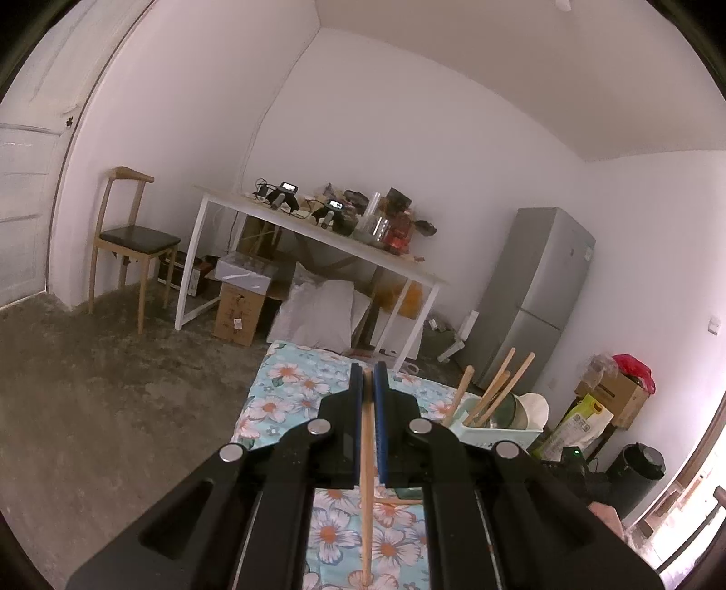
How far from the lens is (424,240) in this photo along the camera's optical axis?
2.340m

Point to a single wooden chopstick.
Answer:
(366, 476)

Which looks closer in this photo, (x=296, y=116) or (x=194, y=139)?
(x=194, y=139)

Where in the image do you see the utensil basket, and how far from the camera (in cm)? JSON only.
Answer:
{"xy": [494, 433], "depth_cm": 28.2}

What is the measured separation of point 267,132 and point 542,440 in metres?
3.423

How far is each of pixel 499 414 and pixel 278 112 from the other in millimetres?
2731

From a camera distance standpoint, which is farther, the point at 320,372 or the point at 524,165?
the point at 524,165

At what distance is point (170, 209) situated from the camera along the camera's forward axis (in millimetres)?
1461

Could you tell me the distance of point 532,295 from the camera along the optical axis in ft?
6.214

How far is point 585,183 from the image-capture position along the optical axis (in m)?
2.238

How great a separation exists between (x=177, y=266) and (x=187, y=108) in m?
1.030

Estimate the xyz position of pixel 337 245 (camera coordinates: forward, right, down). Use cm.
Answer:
(111.8, -10.4, -24.4)

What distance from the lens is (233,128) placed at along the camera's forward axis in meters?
1.691

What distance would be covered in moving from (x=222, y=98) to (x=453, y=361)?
2.928 meters

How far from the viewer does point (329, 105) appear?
2.029 metres

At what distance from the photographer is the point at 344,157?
84.64 inches

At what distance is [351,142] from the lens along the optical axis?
83.59 inches

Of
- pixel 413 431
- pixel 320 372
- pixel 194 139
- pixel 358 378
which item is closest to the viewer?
pixel 413 431

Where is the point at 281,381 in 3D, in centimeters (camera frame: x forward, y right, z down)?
(44.8, -13.9, 12.9)

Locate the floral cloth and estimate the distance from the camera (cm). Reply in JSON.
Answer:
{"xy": [290, 386], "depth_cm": 44.0}
